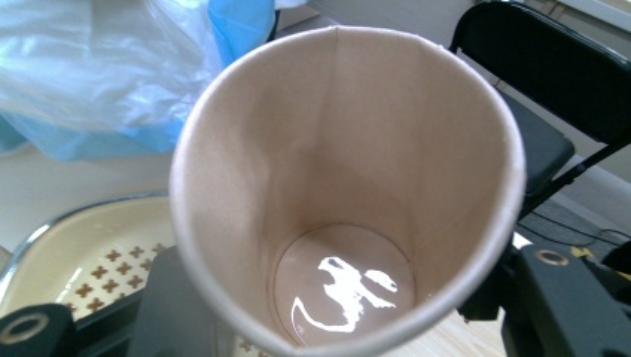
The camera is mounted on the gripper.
depth from camera for point (479, 43)
Answer in cm. A rough figure will do.
Answer:
About 79 centimeters from the camera.
depth check: point (136, 95) beyond point (98, 262)?
Answer:
no
Please compute the straight-line distance between point (621, 167) and point (554, 182). Answer in cm. A rough figure will do.
Answer:
I'd say 70 centimeters.
Give me the direct distance from point (252, 27) to point (136, 95). Answer in cm. A rough figure will do.
Answer:
roughly 6 centimeters
Compute the depth of point (621, 167) in camera coordinates. Answer in cm. A rough figure will do.
Answer:
Approximately 127 centimeters.
